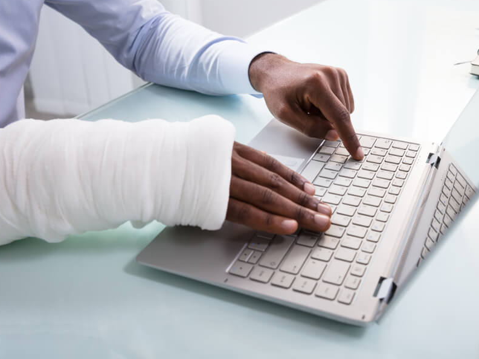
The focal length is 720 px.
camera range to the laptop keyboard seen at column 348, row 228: 698 millimetres
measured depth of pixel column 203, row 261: 653 millimetres
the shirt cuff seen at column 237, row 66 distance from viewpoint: 969 millimetres
